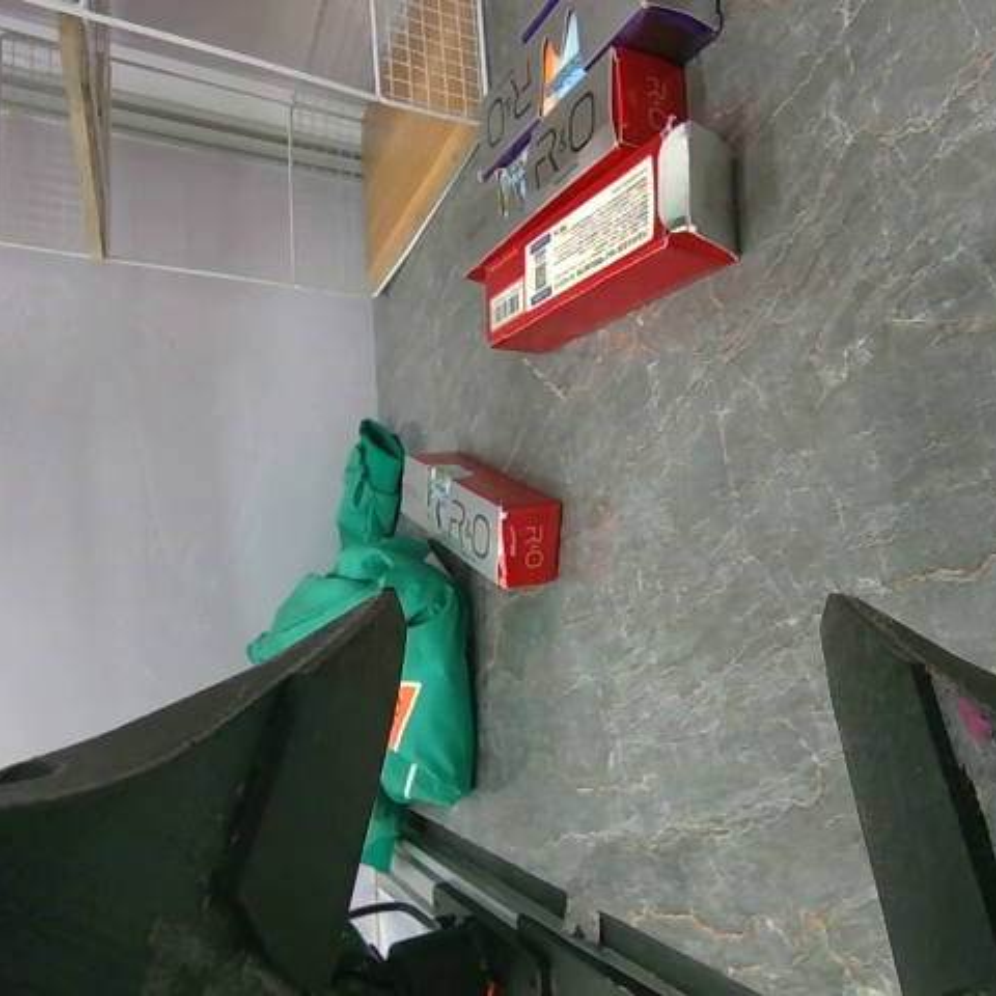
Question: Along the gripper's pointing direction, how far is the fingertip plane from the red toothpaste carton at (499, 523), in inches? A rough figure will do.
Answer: 8in

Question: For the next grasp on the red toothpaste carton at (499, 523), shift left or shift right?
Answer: left

